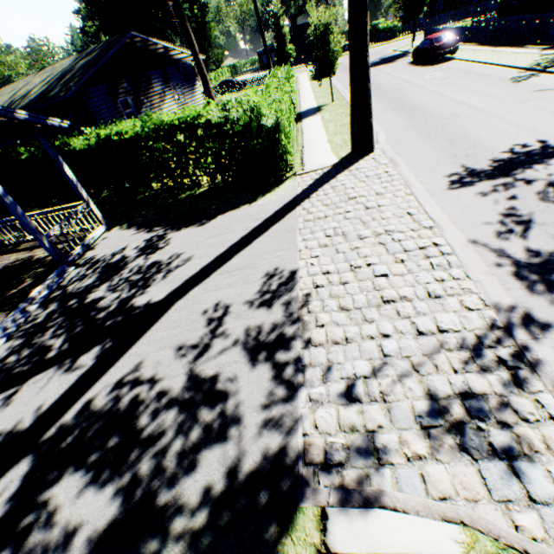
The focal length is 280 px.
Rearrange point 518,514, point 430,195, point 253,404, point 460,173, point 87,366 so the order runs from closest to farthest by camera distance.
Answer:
point 518,514 < point 253,404 < point 87,366 < point 430,195 < point 460,173

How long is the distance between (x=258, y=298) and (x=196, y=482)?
10.9 ft

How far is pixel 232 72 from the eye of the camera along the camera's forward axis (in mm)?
68688

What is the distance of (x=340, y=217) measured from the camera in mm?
7621

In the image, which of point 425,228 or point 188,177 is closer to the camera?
point 425,228

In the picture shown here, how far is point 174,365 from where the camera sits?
512cm

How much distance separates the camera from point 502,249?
5426 mm

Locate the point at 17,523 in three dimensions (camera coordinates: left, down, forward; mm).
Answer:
(3479, 3304, 3717)

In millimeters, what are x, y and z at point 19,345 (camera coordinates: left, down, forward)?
(6156, 1645, 6621)

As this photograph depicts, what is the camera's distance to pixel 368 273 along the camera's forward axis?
225 inches

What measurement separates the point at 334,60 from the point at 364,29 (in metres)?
11.0

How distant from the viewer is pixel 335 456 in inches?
136

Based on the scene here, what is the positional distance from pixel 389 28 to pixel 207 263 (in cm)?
5932

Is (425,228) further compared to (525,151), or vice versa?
(525,151)

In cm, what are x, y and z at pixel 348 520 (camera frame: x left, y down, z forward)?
(-76, 258, 293)

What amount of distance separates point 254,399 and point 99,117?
20.9 m

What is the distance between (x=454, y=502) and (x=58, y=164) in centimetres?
1288

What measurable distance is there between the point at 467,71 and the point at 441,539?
943 inches

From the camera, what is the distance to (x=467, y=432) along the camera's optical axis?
331 centimetres

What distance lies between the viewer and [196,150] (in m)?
10.6

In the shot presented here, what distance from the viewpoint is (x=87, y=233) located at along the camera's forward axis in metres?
10.9

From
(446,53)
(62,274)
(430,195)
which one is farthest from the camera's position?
(446,53)

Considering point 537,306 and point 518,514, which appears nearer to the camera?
point 518,514
